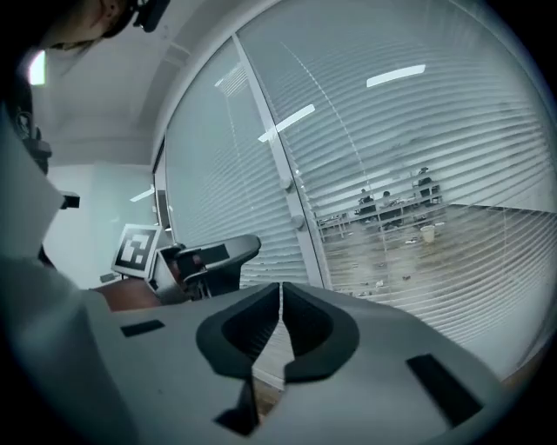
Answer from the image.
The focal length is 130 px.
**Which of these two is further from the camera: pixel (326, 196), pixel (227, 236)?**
Pixel (227, 236).

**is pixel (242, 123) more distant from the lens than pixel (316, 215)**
Yes.

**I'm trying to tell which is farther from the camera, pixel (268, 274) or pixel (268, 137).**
Pixel (268, 274).

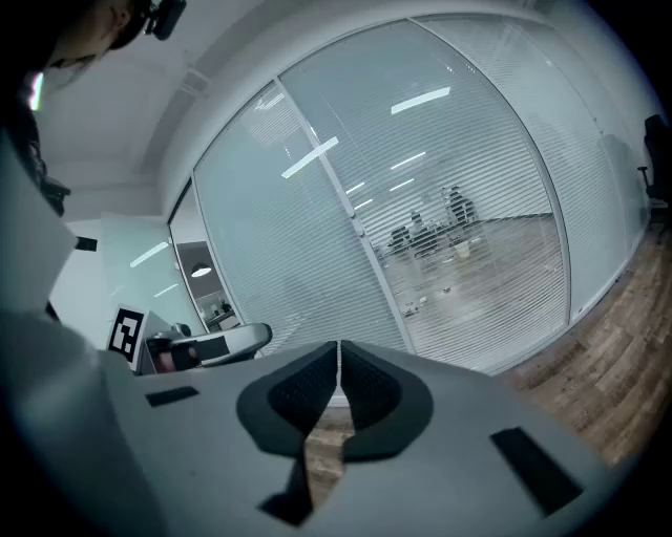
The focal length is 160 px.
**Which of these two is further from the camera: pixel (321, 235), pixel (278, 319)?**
Pixel (278, 319).

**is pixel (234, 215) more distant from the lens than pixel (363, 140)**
Yes.

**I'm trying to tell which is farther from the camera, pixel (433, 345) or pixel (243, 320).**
Pixel (243, 320).

